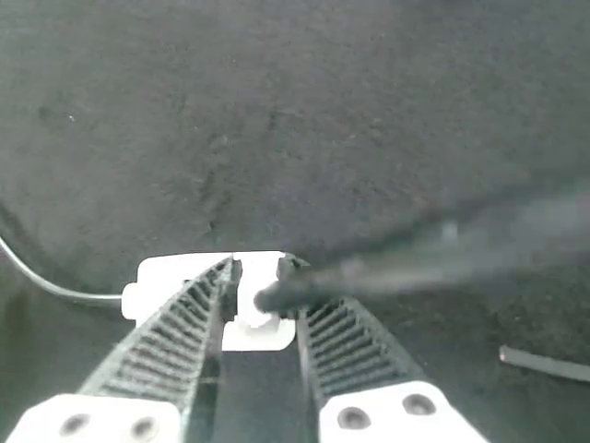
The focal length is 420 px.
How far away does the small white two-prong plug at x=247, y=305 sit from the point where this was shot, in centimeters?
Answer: About 12cm.
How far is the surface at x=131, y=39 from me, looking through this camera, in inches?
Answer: About 6in.
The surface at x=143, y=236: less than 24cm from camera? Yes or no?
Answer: Yes.
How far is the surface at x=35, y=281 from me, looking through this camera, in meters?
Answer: About 0.15m.
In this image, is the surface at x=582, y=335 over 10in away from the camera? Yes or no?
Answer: No.
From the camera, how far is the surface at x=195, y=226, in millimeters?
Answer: About 143mm.
